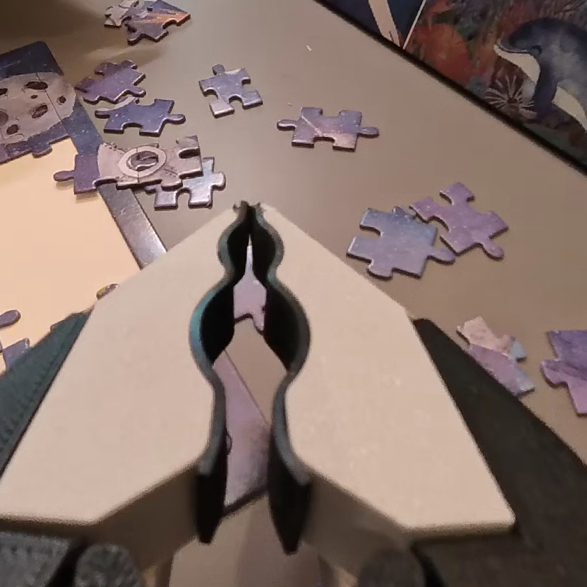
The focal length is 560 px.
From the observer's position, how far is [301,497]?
74mm

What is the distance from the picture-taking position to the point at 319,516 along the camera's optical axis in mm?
74

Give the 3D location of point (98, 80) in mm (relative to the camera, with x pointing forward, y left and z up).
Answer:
(308, 113, 123)

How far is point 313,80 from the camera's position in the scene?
11.89 inches

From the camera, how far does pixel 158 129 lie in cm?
28.4

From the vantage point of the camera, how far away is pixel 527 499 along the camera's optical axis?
0.07 meters

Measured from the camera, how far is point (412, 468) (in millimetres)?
73

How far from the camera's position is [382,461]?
0.07 meters

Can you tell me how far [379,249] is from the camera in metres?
0.24

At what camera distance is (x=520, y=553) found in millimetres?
65
